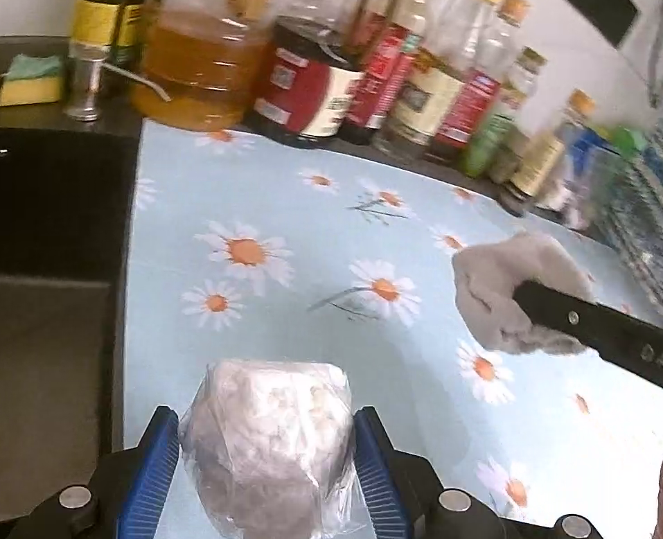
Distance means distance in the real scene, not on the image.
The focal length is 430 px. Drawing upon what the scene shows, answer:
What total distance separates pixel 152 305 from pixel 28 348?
0.240 m

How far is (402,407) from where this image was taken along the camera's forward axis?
24.9 centimetres

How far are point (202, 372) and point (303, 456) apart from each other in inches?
5.05

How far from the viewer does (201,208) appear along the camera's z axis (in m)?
0.296

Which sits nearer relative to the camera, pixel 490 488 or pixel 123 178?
pixel 490 488

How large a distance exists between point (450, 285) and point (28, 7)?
1.660 feet

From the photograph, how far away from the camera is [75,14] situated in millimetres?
288

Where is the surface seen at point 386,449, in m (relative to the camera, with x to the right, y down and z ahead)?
(0.014, 0.043, 0.097)

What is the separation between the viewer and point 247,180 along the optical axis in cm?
34.3

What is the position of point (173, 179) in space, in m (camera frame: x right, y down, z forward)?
(-0.117, -0.070, 0.304)

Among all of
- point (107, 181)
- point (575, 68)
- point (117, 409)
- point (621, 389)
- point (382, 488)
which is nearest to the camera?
point (382, 488)

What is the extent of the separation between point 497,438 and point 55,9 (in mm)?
558

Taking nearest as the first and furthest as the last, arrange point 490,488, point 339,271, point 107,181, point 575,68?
1. point 490,488
2. point 339,271
3. point 107,181
4. point 575,68

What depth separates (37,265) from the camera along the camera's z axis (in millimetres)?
375

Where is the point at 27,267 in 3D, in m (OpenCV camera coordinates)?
(-0.320, -0.010, 0.372)

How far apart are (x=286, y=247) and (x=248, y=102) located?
18.5 centimetres

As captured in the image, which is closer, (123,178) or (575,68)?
(123,178)

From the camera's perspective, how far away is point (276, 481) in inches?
3.64

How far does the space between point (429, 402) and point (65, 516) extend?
23.5 centimetres

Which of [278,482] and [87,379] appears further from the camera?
[87,379]

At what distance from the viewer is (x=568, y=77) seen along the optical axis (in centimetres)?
54.1

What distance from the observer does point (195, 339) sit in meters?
0.220

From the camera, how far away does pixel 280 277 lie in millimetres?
280
